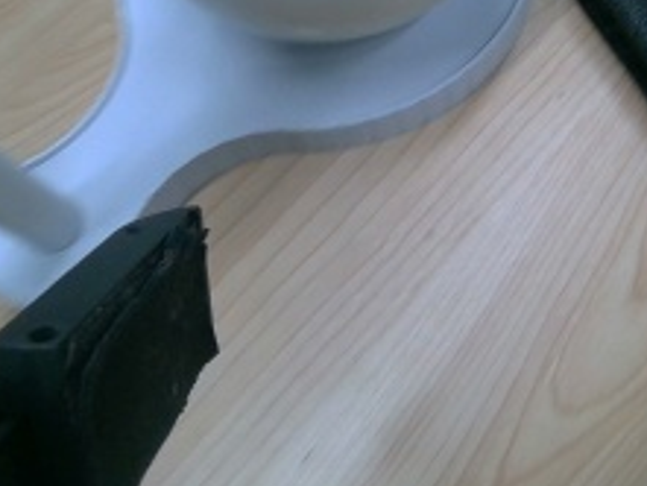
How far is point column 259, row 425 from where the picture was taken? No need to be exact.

20 centimetres.

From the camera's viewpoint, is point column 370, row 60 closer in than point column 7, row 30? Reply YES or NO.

YES.

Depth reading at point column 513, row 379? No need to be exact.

19 centimetres.

